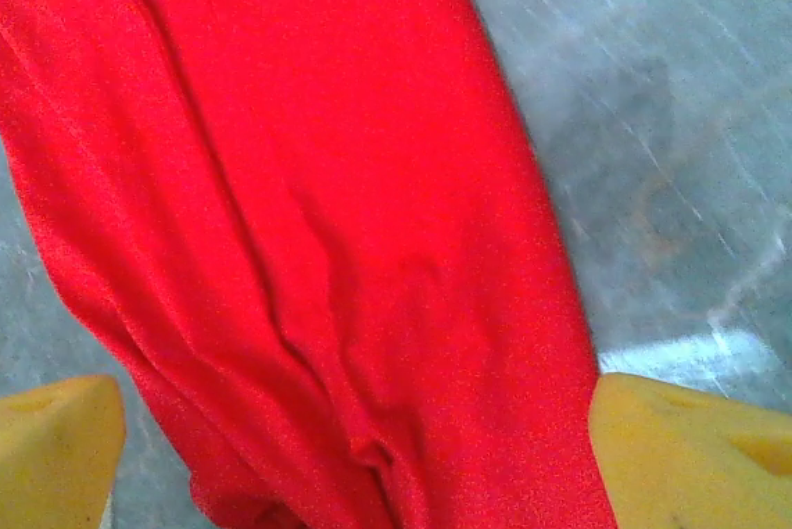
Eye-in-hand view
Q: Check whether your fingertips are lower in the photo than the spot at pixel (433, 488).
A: no
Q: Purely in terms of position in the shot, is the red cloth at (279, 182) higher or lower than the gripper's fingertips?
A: higher
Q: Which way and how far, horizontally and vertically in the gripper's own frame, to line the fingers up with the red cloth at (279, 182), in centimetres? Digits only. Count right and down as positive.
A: (-3.1, 2.1)
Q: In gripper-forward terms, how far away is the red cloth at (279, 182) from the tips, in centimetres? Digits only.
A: 13.6
